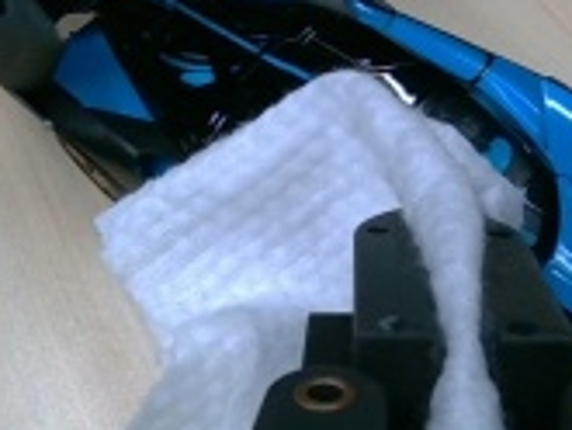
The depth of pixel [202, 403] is 9.4 cm.
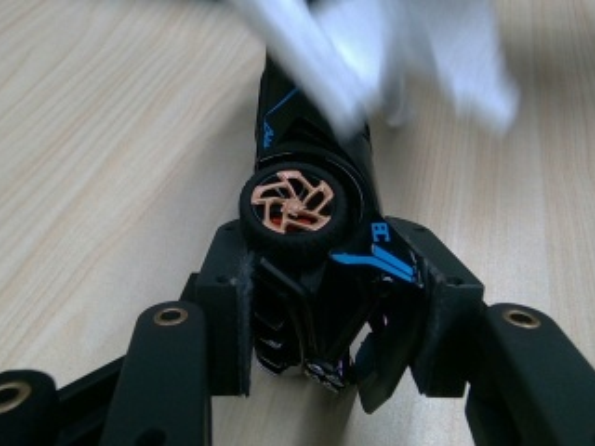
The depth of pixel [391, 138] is 18.8 cm.
